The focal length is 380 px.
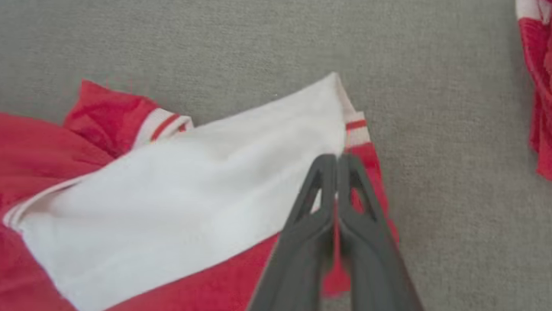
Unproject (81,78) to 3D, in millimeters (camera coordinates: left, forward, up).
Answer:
(124, 263, 51)

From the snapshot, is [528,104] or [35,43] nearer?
[528,104]

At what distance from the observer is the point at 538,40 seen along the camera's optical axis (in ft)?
0.55

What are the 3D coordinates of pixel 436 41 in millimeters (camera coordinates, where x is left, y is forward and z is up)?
(-96, 210, 69)

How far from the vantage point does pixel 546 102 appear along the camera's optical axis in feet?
0.49

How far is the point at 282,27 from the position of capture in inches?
9.49

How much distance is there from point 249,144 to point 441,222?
103 mm

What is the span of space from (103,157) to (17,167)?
4.6 cm

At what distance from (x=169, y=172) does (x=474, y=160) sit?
14.8 cm

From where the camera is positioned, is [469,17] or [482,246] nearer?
[482,246]

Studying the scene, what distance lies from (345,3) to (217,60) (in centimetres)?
9.1

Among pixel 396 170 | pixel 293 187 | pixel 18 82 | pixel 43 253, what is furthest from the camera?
pixel 18 82

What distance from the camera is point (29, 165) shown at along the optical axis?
0.706 feet

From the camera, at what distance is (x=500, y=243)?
0.557 feet

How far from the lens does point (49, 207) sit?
180 millimetres

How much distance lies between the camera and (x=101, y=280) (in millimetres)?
169

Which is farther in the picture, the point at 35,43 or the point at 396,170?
the point at 35,43

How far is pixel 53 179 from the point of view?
20.3 centimetres

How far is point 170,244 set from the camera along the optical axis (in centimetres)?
16.4

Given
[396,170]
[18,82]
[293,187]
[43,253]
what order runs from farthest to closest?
[18,82] → [396,170] → [43,253] → [293,187]

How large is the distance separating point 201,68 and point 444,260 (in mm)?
179

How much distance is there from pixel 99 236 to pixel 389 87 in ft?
0.52

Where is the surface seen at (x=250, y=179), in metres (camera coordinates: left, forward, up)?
(0.010, 0.156, -0.009)
